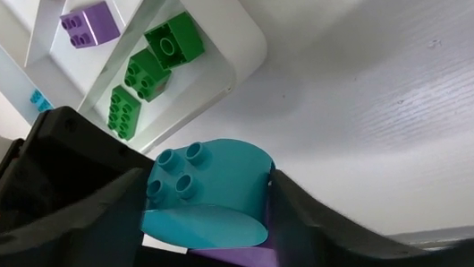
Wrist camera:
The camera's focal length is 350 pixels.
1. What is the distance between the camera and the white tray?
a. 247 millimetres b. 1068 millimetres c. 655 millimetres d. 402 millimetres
d
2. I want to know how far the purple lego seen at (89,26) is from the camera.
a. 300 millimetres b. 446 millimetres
a
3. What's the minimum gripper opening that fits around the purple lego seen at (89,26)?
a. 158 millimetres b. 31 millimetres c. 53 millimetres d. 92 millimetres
b
